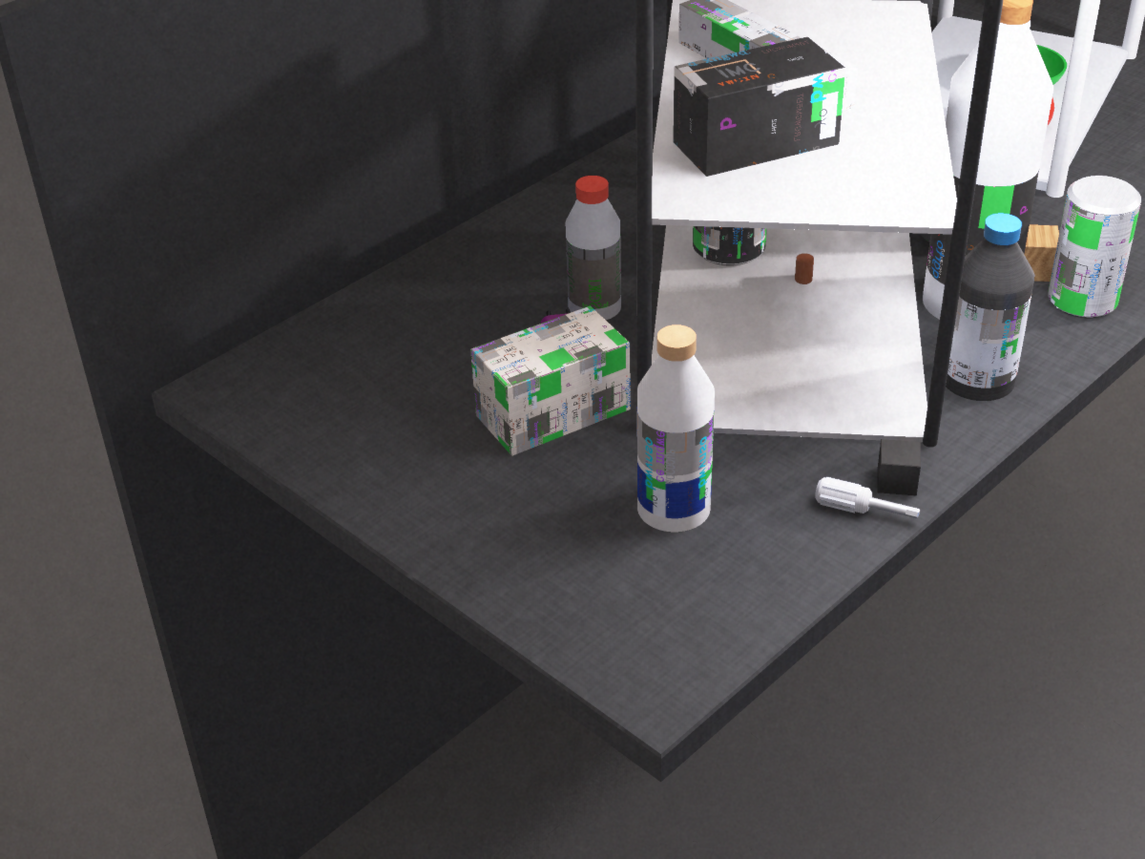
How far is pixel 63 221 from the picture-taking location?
1.452 meters

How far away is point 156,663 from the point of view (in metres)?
2.431

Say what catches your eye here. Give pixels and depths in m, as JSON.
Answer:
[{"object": "cap", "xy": [803, 268], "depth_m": 1.585}, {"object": "bottle", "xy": [593, 250], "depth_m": 1.516}]

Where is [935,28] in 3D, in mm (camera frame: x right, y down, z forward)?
(452, -499, 2017)

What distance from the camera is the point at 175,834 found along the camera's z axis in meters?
2.188

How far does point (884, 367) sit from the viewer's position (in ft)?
4.884

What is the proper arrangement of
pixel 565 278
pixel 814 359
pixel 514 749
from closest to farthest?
1. pixel 814 359
2. pixel 565 278
3. pixel 514 749

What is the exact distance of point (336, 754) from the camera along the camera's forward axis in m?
2.114

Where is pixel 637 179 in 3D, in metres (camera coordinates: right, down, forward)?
(0.051, -0.196, 1.273)

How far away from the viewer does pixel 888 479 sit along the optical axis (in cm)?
135.3

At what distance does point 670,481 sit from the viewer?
1300mm

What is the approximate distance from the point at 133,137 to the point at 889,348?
720mm

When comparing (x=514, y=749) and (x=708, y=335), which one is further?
(x=514, y=749)

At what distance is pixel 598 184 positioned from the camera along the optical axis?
4.917 ft

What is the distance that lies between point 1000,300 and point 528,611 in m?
0.489

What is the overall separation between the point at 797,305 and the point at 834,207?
0.891 ft

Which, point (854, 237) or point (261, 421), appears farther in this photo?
point (854, 237)

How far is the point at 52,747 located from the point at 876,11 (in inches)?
60.35
